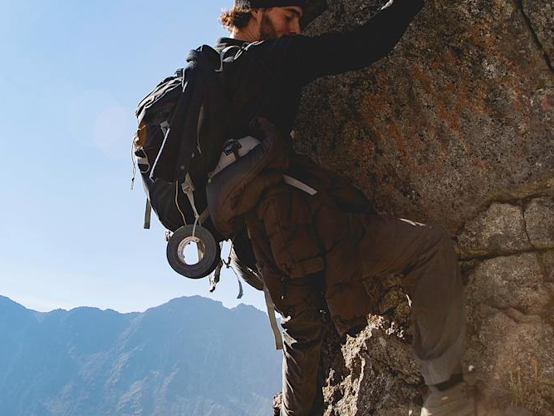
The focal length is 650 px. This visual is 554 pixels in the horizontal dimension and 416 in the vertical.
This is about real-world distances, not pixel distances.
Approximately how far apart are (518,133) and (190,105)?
96.0 inches

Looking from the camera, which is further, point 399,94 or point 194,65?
point 399,94

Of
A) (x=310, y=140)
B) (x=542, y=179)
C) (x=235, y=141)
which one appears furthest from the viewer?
(x=310, y=140)

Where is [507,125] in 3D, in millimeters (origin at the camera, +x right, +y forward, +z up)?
(1609, 5253, 610)

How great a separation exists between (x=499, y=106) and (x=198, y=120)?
2.31 m

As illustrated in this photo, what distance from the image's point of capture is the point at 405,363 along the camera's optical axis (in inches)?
218

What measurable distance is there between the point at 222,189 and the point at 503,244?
2.19 m

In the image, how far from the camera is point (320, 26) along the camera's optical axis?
5.87 meters

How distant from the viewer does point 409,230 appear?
185 inches

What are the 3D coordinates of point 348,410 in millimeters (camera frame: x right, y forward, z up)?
(548, 5768, -1671)

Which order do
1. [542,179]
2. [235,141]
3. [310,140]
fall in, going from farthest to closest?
[310,140] > [542,179] > [235,141]

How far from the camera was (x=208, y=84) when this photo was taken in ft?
14.2

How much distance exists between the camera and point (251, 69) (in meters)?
4.44

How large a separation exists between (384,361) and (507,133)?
1.98 m

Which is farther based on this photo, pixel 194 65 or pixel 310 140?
pixel 310 140

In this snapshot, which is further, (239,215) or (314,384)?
(314,384)

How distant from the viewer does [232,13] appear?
16.1ft

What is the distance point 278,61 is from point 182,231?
1.34 m

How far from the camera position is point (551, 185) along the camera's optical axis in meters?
5.15

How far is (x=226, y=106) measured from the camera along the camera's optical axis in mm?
4388

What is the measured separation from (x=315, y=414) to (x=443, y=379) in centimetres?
162

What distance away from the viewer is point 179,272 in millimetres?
4773

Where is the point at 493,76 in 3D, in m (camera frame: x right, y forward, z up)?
(1.53, 5.25, 0.97)
